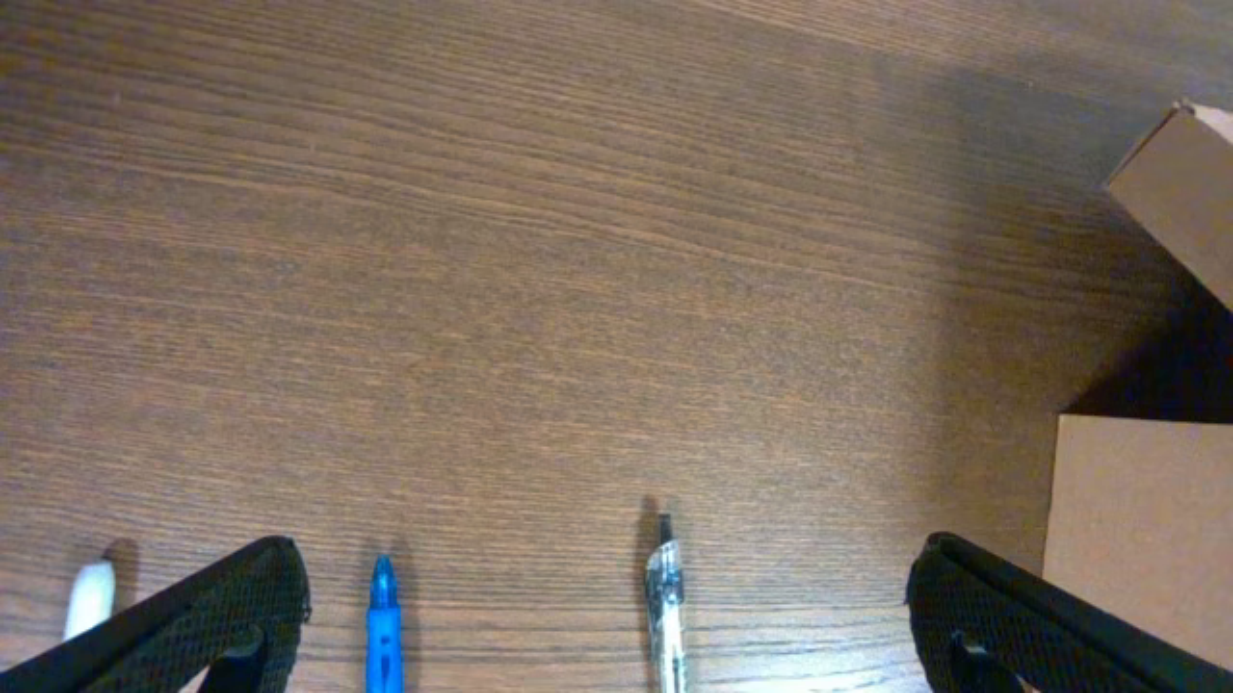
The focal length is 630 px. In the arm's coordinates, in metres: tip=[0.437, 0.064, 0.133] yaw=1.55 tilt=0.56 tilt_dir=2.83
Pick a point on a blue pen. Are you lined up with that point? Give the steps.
Blue pen: at (382, 605)
Going straight down, the gripper lands at: (546, 464)
Gap right in the picture ≈ -0.057 m
Gap up in the picture ≈ -0.046 m
Picture right, in the arm's axes = (cos(yaw), sin(yaw)) = (cos(1.55), sin(1.55)) = (0.021, 1.000)
Picture up, in the arm's axes = (-sin(yaw), cos(yaw)) = (-1.000, 0.021)
Move = gap right × picture right + gap up × picture up = -0.057 × (0.021, 1.000) + (-0.046) × (-1.000, 0.021) = (0.045, -0.058) m
New position = tip + move = (0.437, 0.064) + (0.045, -0.058) = (0.482, 0.006) m
Distance to move = √(0.045² + (-0.058)²) = 0.073 m
Lined up (within 0.02 m)? 0.073 ≥ 0.02, so no
